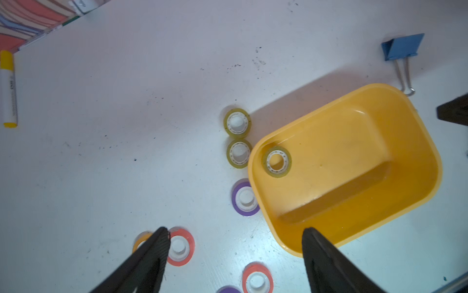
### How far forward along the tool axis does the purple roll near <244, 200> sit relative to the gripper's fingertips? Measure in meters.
The approach depth from the fingertips to the purple roll near <244, 200> is about 0.150m.

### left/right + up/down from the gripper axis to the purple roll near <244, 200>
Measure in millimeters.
To center the purple roll near <244, 200> on the tool axis, the gripper moves 19mm right and 122mm down.

